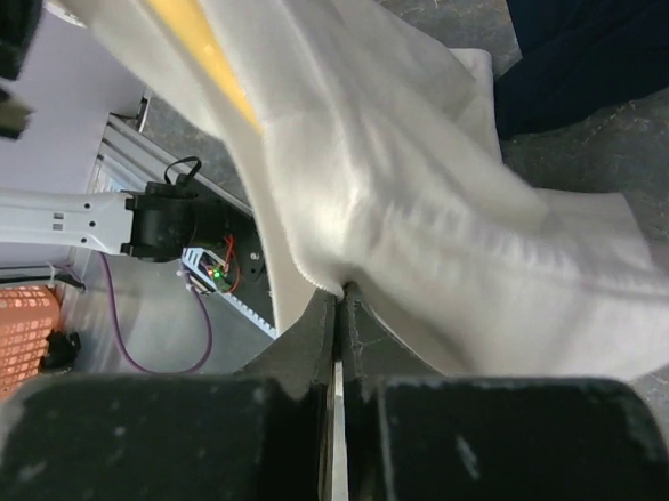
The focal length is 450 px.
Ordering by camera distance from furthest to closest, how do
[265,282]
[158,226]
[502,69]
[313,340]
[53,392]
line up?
[265,282]
[158,226]
[502,69]
[313,340]
[53,392]

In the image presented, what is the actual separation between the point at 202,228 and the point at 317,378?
499 mm

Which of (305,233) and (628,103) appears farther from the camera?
(628,103)

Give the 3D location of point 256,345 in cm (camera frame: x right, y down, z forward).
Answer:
(-10.1, 12.2, 57.9)

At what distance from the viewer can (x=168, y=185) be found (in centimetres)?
49.2

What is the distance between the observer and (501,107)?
39.8 centimetres

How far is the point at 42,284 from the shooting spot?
2.542 feet

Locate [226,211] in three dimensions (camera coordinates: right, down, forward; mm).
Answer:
(-141, -51, 586)

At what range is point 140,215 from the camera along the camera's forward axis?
46.7 cm

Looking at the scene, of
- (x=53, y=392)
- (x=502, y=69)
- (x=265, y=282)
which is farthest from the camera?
(x=265, y=282)

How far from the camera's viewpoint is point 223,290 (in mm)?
602

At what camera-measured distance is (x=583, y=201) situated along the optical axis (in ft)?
1.17

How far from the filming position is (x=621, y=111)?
363mm

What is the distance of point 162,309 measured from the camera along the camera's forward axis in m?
0.68

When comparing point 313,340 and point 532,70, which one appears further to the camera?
point 532,70

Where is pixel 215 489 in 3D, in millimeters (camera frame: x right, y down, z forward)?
(-8, 16, 30)

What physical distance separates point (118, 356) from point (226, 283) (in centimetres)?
28.7

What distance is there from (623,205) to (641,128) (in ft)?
0.21

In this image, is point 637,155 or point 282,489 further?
point 637,155

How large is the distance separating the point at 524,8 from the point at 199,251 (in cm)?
48.8

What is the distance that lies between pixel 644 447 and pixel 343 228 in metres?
0.12

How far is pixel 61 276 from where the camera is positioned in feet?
2.57

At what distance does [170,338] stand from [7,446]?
683 millimetres
